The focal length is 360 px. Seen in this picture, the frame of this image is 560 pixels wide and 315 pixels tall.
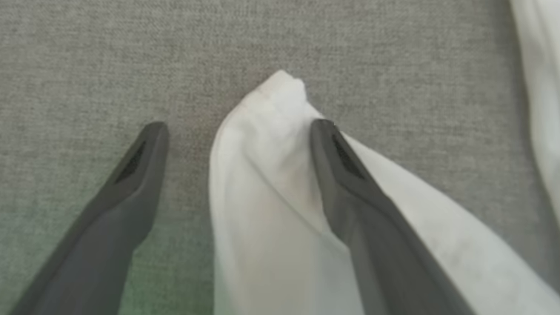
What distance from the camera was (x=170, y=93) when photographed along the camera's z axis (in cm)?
10.3

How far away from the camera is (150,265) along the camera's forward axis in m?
0.10

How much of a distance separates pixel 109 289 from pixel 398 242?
5.6 cm

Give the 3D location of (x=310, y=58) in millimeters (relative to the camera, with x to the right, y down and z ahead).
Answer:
(9, -30, 107)

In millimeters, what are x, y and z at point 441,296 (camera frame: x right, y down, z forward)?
(26, 22, 66)

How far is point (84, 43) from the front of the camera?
4.00 inches

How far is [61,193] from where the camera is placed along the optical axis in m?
0.10

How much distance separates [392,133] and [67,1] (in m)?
0.11

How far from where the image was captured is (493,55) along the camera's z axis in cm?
11.2

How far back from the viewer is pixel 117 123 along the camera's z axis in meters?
0.10

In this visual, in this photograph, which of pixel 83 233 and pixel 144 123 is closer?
pixel 83 233

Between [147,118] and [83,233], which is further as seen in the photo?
[147,118]

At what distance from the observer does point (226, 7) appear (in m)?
0.11

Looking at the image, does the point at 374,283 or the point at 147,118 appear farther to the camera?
the point at 147,118

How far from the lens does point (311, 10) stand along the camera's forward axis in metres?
0.11

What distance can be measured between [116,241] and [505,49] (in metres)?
0.12

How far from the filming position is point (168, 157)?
0.331ft

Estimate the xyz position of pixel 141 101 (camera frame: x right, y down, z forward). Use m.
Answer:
(-0.041, -0.017, 0.102)

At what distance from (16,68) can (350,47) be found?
10.4cm

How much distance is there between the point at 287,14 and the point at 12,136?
0.09 metres

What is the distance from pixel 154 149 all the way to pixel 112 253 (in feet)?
0.10
